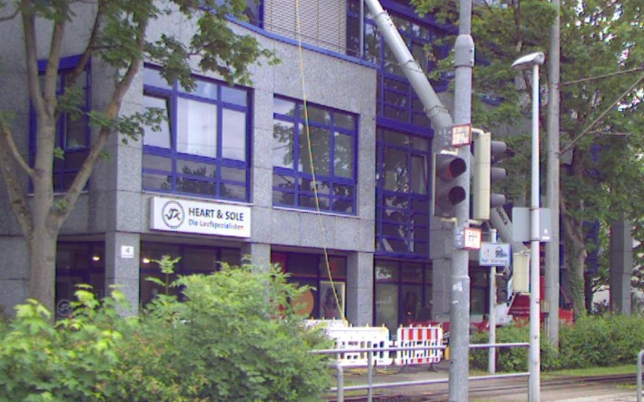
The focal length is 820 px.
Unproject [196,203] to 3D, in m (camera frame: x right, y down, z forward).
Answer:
(-2.92, 0.07, 19.19)

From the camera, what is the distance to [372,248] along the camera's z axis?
24.3 meters

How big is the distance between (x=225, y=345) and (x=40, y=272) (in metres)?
7.12

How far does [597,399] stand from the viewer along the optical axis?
506 inches

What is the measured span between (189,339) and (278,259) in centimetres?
1810

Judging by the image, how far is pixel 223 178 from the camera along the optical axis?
20.2 meters

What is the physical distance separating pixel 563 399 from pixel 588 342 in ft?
28.9

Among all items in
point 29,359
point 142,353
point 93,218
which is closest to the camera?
point 29,359

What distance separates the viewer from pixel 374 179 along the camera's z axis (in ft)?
80.7

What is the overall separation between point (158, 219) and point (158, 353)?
12695 millimetres

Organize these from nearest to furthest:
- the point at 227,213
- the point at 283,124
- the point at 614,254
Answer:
the point at 227,213 → the point at 283,124 → the point at 614,254

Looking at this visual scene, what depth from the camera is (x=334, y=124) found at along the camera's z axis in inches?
912

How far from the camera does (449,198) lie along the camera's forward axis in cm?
809

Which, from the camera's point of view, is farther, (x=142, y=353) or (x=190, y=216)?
(x=190, y=216)

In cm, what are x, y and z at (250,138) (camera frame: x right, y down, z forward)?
(-178, -148, 2076)

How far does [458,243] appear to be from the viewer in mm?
8134

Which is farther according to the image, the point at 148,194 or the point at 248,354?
the point at 148,194

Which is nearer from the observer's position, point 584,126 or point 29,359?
point 29,359

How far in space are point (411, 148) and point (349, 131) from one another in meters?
3.20

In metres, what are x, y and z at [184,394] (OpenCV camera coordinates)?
(-1.02, 1.38, 5.99)

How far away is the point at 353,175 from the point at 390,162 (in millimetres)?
5034

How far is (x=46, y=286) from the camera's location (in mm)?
12525

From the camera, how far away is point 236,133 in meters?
23.7
